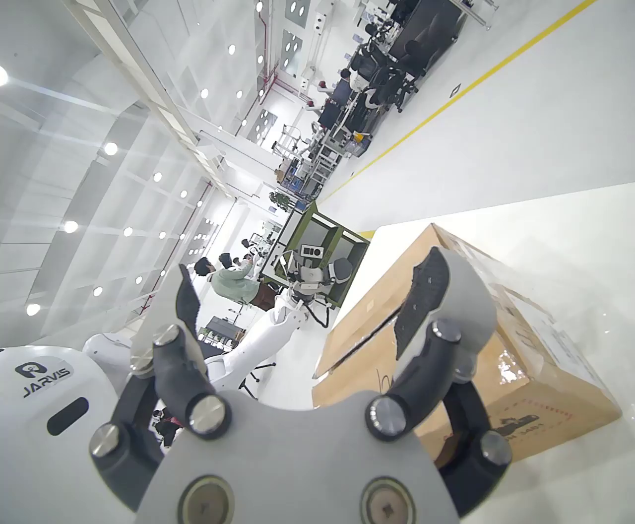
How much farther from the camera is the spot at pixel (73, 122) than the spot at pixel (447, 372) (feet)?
10.0 ft
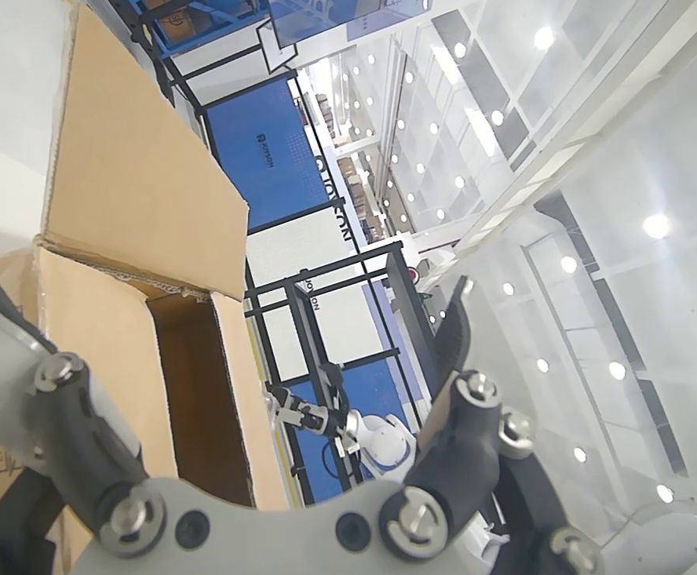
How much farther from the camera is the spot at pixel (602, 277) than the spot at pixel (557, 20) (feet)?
2.6 ft
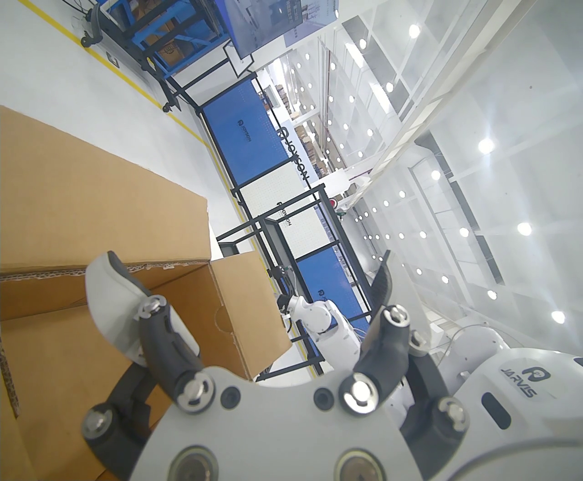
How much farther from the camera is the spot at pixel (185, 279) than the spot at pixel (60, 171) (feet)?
0.8 ft
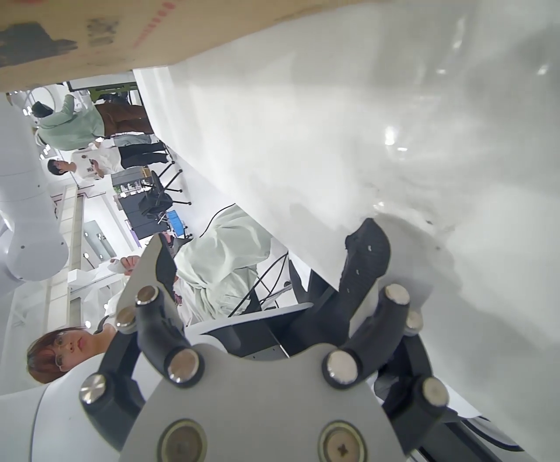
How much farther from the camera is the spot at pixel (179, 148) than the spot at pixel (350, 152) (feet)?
1.0 ft
